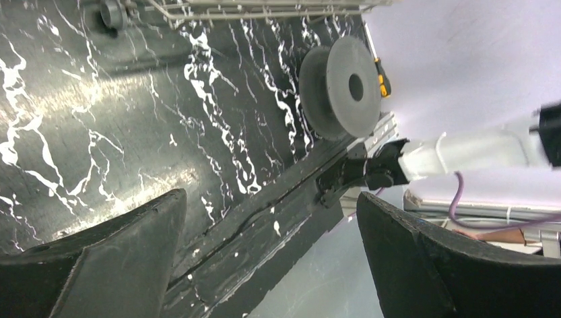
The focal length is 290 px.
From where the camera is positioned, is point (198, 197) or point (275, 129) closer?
point (198, 197)

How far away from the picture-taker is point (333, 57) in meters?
0.52

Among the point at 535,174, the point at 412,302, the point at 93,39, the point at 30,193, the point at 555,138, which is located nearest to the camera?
the point at 412,302

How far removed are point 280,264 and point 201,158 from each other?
0.764 ft

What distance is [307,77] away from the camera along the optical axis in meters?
0.57

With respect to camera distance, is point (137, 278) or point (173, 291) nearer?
point (137, 278)

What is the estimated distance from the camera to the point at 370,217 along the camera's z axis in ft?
0.43

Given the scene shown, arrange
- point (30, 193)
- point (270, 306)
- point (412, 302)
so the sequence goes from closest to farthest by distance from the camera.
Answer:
point (412, 302)
point (30, 193)
point (270, 306)

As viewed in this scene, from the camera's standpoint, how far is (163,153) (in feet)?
1.20

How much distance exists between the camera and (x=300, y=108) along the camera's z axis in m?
0.56

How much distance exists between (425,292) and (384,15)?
0.77 m

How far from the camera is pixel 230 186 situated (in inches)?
17.12

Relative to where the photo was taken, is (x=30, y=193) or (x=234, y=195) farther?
(x=234, y=195)

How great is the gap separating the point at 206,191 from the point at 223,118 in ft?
0.36

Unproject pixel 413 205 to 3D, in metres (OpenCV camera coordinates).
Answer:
(0.395, 0.138, 0.870)

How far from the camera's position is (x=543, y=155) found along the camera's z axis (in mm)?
372

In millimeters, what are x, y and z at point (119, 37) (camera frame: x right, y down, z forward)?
(-188, -142, 334)

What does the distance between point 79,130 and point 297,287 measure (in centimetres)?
42.6

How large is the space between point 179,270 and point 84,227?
130 mm

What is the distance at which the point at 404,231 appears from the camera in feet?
0.32

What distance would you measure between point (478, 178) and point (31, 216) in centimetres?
90.6

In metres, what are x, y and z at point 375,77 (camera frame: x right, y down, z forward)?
(0.206, -0.177, 0.634)

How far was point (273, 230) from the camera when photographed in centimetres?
49.5
